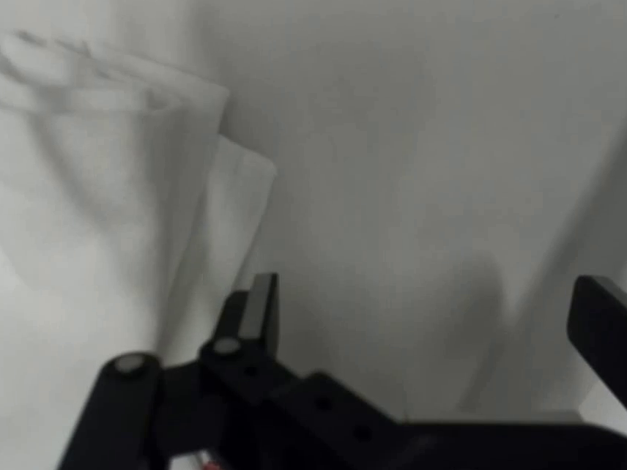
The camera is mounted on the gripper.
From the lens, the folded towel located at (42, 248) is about 17.1 cm away.
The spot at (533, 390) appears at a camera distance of 20.0 cm.
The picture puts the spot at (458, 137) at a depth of 18.2 cm.
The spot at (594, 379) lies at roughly 19.1 cm from the camera.
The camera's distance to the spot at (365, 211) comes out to 19.3 cm.
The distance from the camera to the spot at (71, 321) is 17.7 cm.
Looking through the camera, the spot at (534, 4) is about 16.8 cm away.
